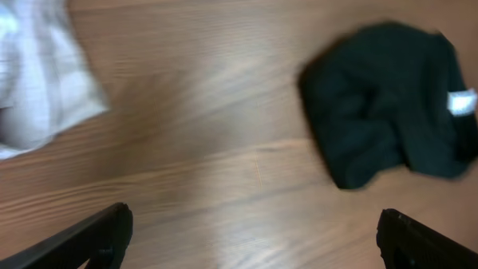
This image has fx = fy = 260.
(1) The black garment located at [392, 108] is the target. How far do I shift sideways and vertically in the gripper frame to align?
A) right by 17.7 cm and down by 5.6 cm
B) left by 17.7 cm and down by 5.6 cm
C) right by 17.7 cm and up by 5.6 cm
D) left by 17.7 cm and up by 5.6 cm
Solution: A) right by 17.7 cm and down by 5.6 cm
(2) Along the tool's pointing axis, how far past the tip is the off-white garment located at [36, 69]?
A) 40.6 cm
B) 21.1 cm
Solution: B) 21.1 cm
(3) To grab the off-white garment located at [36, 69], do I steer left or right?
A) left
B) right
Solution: A) left
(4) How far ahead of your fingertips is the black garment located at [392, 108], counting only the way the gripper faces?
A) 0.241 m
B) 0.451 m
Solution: A) 0.241 m
